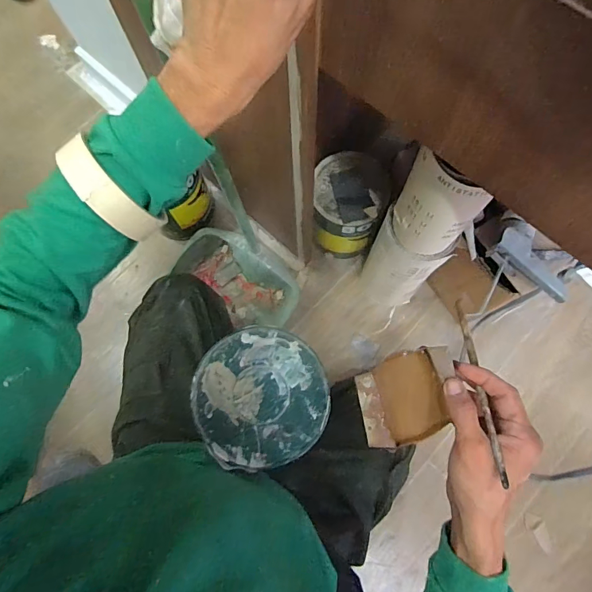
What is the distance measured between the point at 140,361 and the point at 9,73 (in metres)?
1.044

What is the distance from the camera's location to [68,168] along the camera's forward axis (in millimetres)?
283

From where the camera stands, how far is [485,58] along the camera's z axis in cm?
28.9

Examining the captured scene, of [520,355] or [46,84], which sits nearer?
[520,355]

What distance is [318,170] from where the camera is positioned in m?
0.830

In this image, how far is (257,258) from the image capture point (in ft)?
2.965

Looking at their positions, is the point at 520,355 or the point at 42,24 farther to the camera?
the point at 42,24

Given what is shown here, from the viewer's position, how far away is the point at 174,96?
0.272 meters

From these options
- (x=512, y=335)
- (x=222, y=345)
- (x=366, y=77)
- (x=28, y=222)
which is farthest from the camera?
(x=512, y=335)

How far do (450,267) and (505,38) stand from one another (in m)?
0.607

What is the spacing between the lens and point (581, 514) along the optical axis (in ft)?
2.745

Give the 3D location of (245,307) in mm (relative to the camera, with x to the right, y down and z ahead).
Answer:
(-119, 28, 952)

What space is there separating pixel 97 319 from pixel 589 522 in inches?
44.84

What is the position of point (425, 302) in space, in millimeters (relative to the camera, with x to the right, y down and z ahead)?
(296, 14, 925)

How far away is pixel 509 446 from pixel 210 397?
1.083ft

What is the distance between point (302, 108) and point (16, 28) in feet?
4.083

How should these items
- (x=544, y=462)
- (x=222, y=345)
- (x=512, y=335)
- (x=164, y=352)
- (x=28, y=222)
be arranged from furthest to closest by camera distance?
1. (x=512, y=335)
2. (x=544, y=462)
3. (x=164, y=352)
4. (x=222, y=345)
5. (x=28, y=222)

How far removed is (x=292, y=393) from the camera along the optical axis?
50.7cm

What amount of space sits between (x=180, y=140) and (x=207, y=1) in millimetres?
83

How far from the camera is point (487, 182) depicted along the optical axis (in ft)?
1.207

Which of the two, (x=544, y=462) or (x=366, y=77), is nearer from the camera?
(x=366, y=77)

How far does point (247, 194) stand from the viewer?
0.939 m

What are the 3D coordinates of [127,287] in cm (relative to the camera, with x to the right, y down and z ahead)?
(-40.4, -2.1, 96.7)
